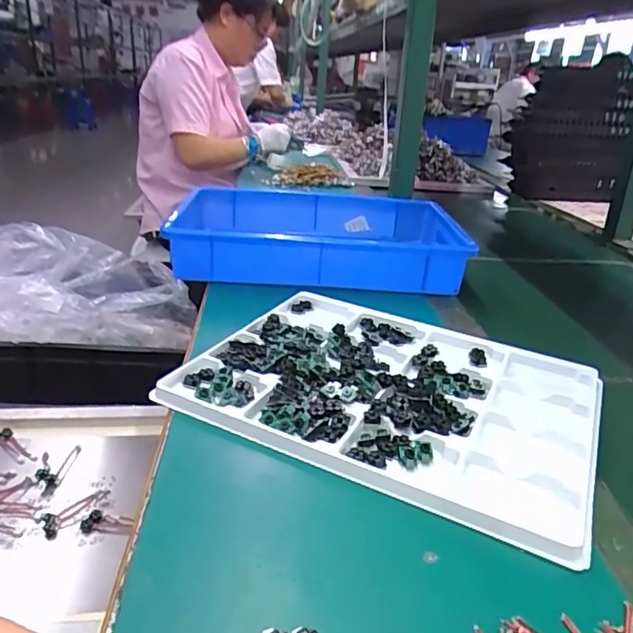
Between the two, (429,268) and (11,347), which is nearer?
(429,268)

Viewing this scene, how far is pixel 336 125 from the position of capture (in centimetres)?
202.1

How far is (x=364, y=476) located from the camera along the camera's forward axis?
407 millimetres

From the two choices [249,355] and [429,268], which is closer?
[249,355]

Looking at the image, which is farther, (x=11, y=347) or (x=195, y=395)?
(x=11, y=347)

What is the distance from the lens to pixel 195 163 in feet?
4.999

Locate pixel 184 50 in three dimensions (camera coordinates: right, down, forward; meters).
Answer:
(-0.342, -0.691, 1.412)

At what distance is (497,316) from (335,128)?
1486 millimetres

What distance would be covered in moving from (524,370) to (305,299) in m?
0.273

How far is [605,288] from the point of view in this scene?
0.943 meters

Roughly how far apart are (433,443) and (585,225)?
1024 mm

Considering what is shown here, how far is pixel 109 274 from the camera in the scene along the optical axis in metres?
1.242

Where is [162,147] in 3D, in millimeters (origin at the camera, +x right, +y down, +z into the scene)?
(-420, -462, 1483)

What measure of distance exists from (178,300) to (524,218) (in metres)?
0.905

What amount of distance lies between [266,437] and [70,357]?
764 millimetres

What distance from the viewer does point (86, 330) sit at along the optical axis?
1.084m

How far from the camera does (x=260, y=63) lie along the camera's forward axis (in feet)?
8.670

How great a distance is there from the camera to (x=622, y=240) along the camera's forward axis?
109.5cm

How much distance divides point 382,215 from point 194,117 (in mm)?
662

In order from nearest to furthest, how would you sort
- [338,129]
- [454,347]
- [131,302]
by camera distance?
[454,347] < [131,302] < [338,129]

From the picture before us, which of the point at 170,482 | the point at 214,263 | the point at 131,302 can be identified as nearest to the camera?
the point at 170,482

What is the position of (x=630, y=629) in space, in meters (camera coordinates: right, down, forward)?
(0.179, 0.179, 0.310)

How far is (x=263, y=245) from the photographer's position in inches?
28.75
